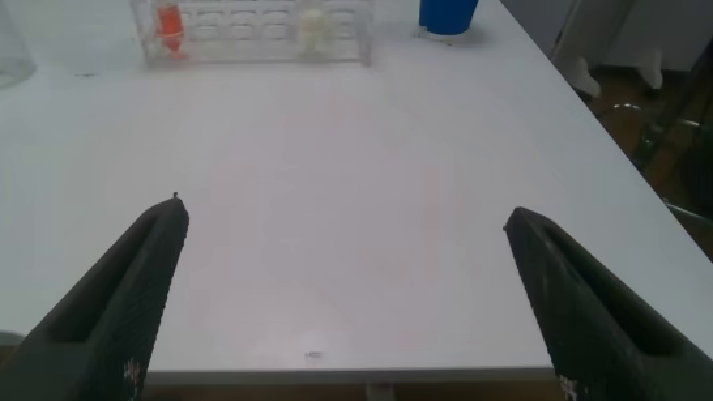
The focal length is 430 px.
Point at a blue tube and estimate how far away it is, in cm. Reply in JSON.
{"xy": [440, 20], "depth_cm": 46.6}
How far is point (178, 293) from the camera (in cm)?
26.5
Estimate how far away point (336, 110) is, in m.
0.395
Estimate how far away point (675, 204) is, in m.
1.264
